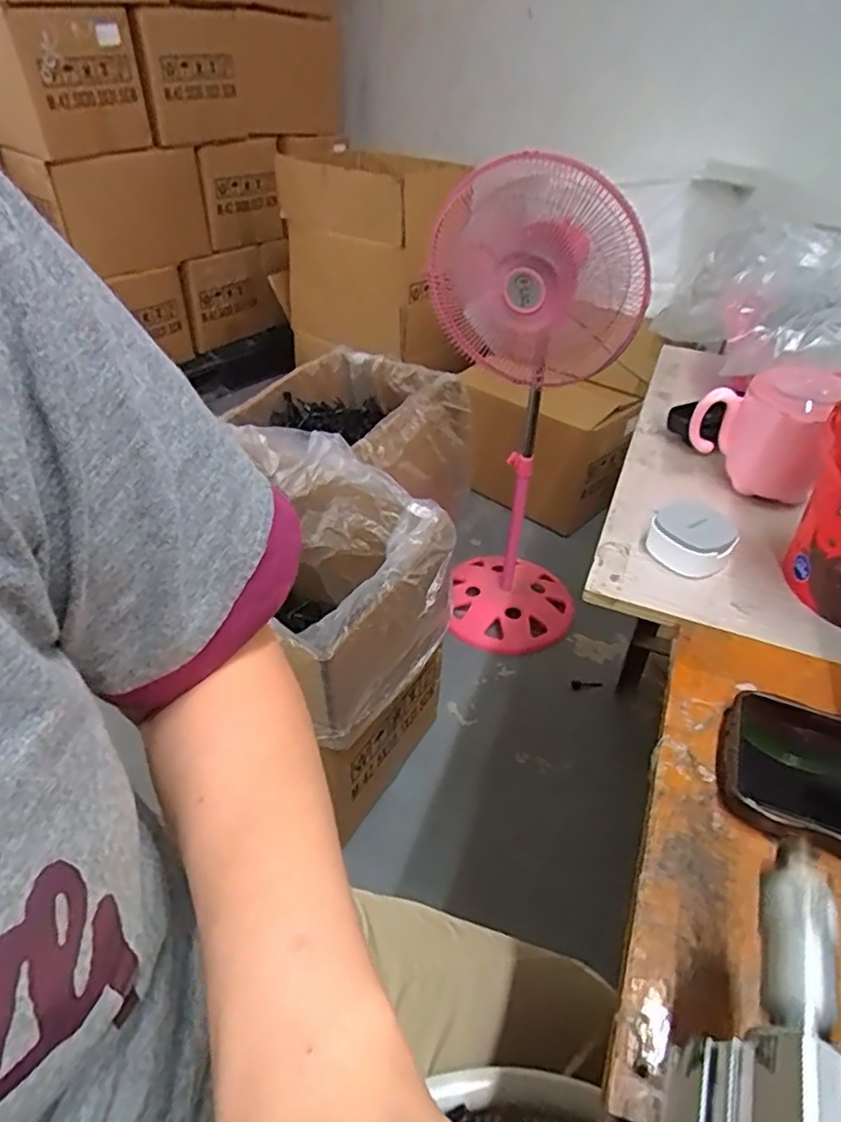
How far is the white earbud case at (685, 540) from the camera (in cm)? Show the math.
Endpoints: (649, 523), (726, 563)
Real size ≈ 6.3 cm
Size in pixels = √((726 − 649)² + (563 − 523)²) = 87 px
Focal length ≈ 650 px
Distance from the camera = focal length × real size / size in pixels = 650 × 6.3 / 87 = 47.1 cm
